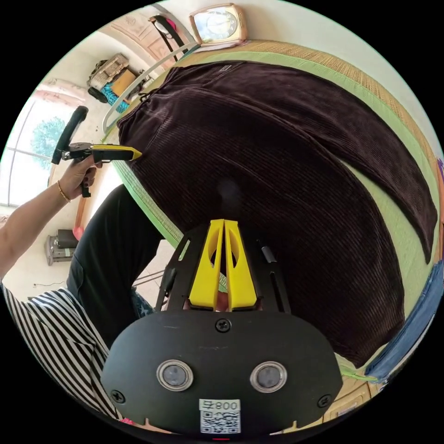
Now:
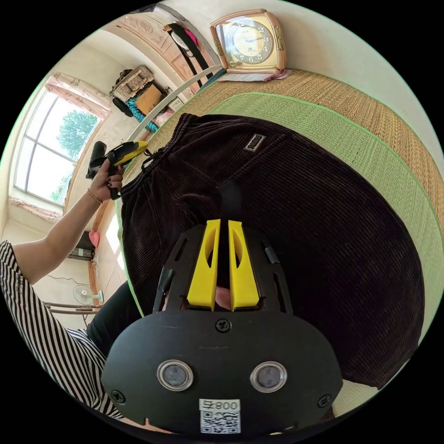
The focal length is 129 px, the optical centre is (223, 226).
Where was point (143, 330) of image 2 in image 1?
on the gripper
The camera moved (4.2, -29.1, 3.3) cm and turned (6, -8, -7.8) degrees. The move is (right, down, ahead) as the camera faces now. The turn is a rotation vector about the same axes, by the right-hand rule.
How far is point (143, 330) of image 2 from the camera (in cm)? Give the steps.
In image 1: it moves with the camera, so can't triangulate
Estimated depth ≈ 3.9 cm
